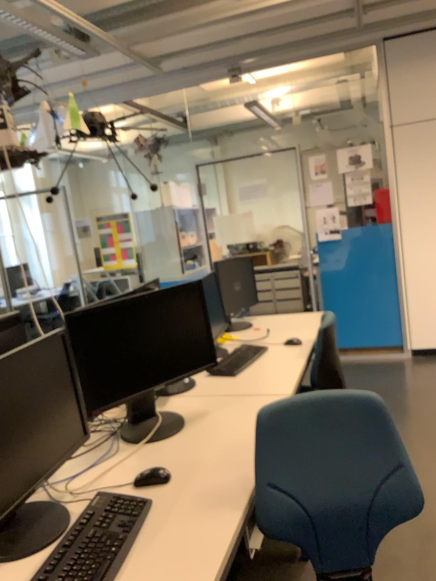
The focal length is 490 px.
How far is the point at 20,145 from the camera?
2.35 meters

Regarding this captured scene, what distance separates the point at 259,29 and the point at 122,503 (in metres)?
3.47

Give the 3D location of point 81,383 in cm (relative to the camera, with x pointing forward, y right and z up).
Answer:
(162, -45, -31)

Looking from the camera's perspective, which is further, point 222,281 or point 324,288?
point 324,288

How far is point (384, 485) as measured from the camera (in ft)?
4.25

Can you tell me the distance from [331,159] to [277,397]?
305 centimetres

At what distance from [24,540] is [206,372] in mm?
1240

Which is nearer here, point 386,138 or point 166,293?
point 166,293

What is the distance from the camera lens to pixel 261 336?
2.95 metres

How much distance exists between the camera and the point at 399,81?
4.20 m

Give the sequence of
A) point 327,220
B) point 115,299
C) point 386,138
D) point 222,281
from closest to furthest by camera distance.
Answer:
1. point 115,299
2. point 222,281
3. point 386,138
4. point 327,220

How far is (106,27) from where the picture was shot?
3.45 metres

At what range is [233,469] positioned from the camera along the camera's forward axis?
58.3 inches

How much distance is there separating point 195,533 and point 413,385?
307 cm

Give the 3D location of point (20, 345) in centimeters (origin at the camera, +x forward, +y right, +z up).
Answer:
(196, -79, -23)

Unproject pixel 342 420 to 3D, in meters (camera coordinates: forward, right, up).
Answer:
(1.37, 0.35, -0.37)

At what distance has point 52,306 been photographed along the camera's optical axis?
2.33 meters

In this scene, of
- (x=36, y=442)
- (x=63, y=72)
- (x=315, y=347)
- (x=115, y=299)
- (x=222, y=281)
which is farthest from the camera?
(x=63, y=72)

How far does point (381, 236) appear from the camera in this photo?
4.50 meters

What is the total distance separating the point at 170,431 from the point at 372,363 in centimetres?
318

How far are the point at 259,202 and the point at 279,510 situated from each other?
3.74 meters

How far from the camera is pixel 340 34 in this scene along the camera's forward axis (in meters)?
3.93
